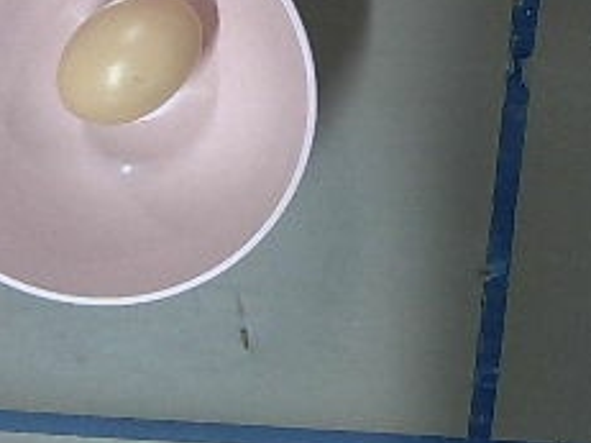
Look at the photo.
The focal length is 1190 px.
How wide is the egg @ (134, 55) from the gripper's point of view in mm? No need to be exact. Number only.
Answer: 55
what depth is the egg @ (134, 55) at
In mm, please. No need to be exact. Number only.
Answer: 423
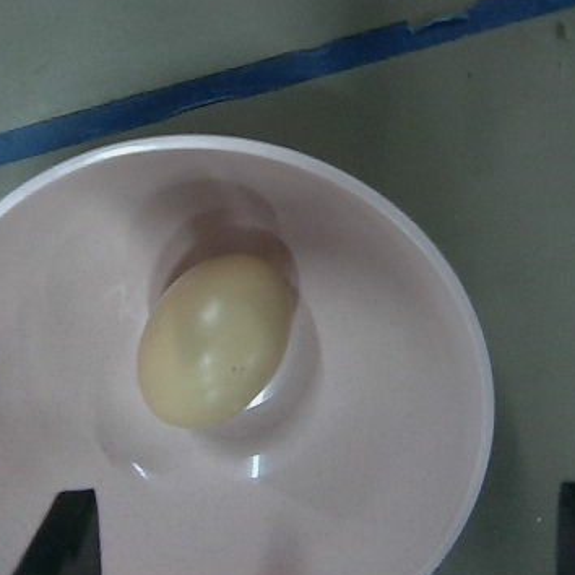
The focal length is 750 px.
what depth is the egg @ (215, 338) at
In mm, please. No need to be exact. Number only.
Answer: 216
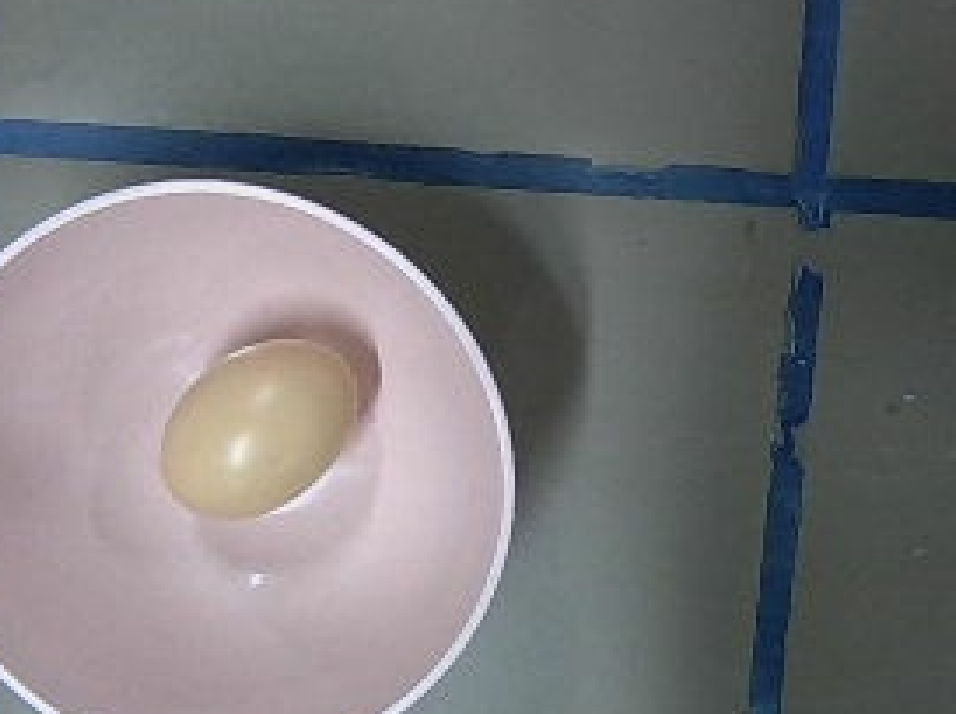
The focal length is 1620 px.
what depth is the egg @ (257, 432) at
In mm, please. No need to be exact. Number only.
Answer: 425
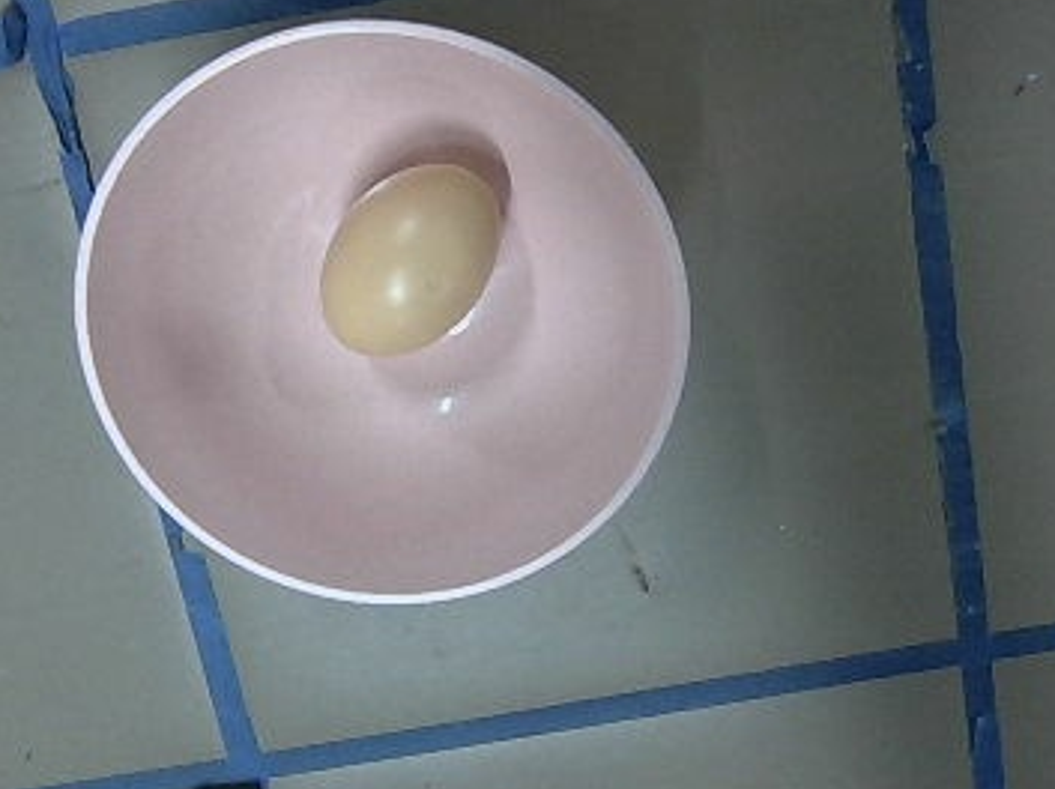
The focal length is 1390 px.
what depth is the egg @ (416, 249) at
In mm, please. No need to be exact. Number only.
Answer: 362
